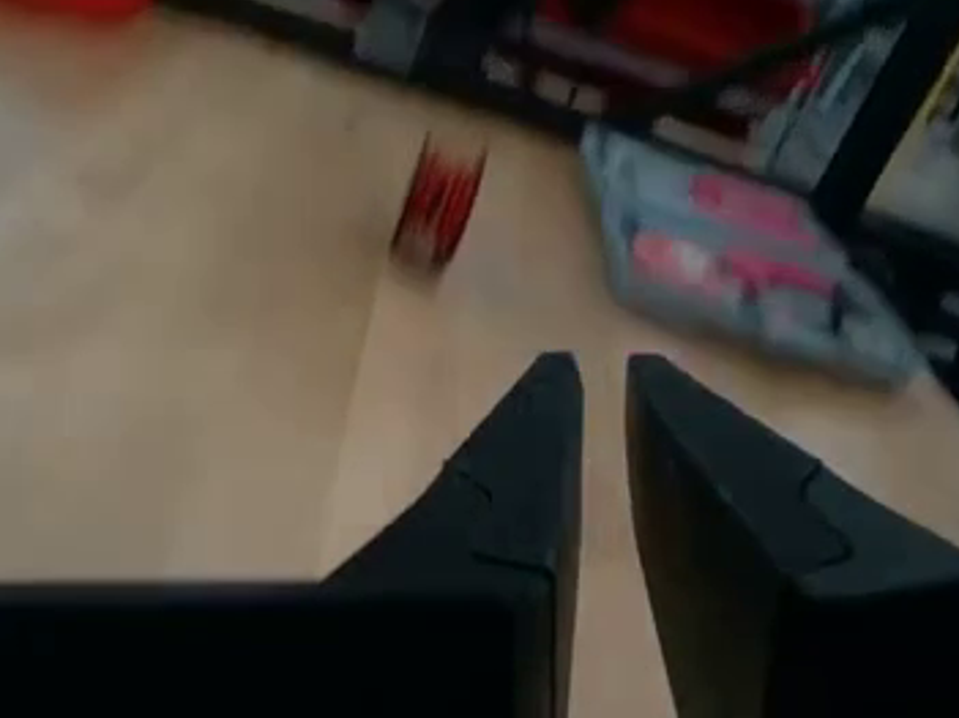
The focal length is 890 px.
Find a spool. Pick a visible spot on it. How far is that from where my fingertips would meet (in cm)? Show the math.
Where the fingertips would meet: pixel (601, 391), depth ≈ 11.0 cm
Spool: pixel (449, 176), depth ≈ 47.0 cm
Forward = object depth - fingertip depth = 47.0 - 11.0 = 36.0 cm
Right of the fingertips ≈ -4.7 cm
Down from the fingertips ≈ -5.1 cm
Distance = sqrt(forward^2 + right^2 + down^2) = sqrt(36.0^2 + (-4.7)^2 + (-5.1)^2) = 36.7 cm
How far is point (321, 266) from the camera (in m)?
0.45
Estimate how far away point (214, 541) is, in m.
0.28
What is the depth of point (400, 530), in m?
0.06
